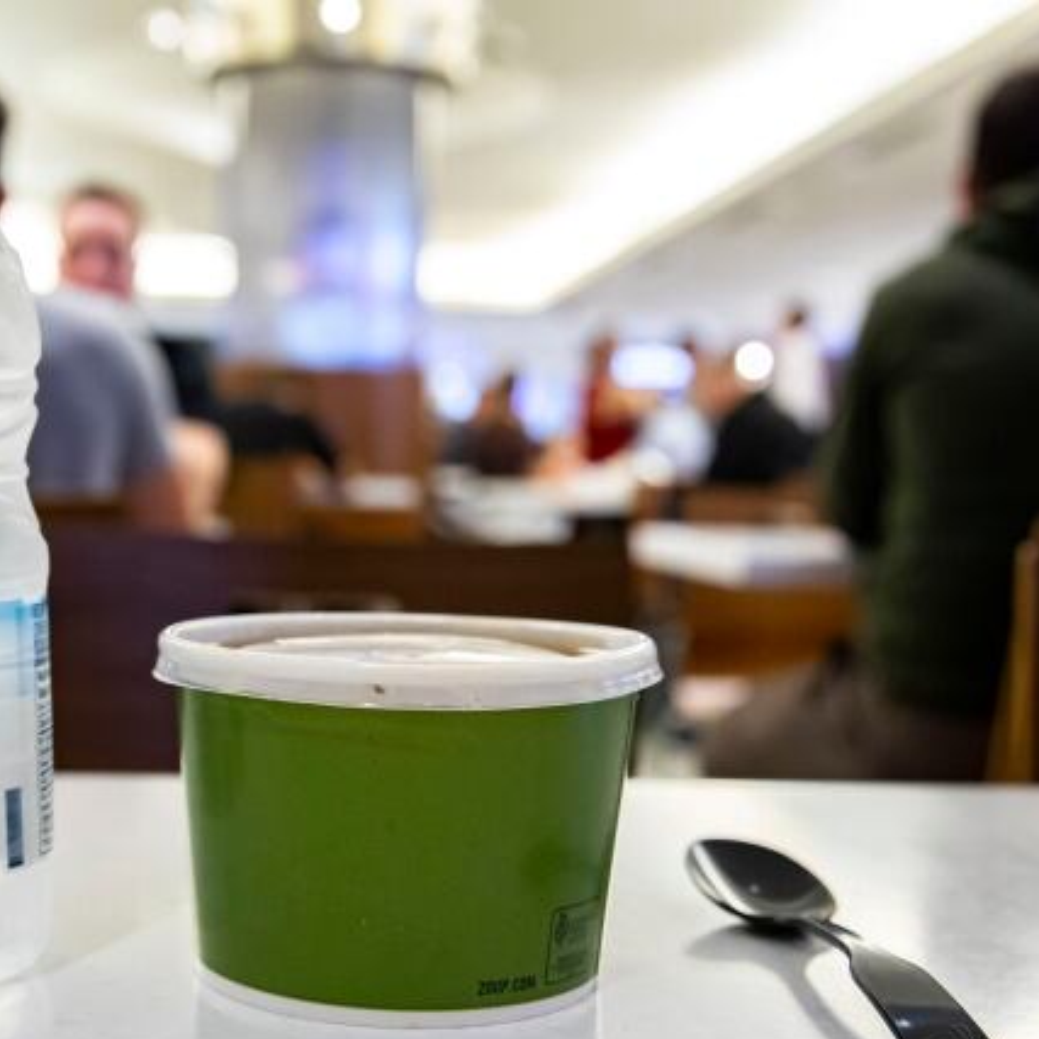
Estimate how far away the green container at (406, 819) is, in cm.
53.4
